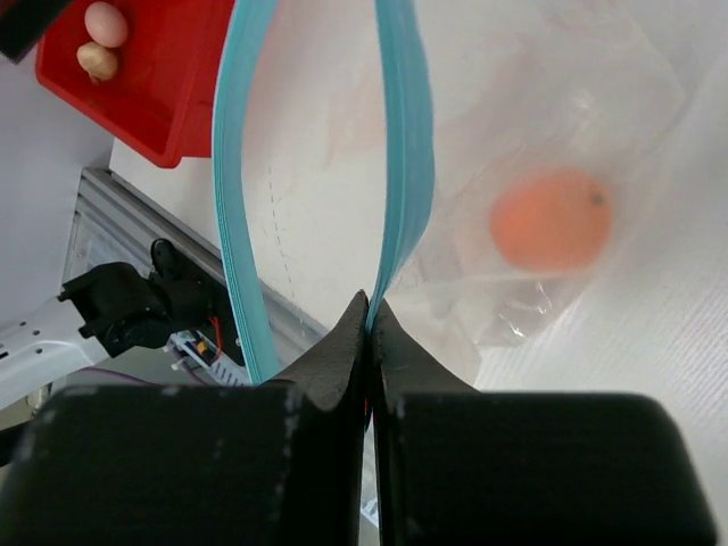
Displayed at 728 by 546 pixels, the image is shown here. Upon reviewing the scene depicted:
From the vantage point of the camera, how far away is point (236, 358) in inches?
20.99

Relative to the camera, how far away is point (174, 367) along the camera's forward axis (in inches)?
23.64

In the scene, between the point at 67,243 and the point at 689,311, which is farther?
the point at 67,243

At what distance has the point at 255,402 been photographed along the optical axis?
35 millimetres

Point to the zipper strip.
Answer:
[404, 148]

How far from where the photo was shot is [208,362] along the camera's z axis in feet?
1.864

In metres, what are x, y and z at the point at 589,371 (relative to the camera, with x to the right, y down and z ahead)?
(0.172, 0.075, 0.345)

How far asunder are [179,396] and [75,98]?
2.066 feet

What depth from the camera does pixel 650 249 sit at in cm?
31.6

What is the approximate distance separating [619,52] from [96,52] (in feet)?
1.931

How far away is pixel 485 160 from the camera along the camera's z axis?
368mm

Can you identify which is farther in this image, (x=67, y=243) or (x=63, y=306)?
(x=67, y=243)

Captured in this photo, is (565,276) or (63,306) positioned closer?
(565,276)

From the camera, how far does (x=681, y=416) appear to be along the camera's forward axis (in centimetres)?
31.7

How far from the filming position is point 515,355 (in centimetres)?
37.3

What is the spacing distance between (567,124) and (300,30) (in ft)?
0.915

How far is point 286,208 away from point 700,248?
0.367 meters

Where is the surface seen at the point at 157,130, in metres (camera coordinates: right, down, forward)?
(-0.248, -0.170, 0.517)
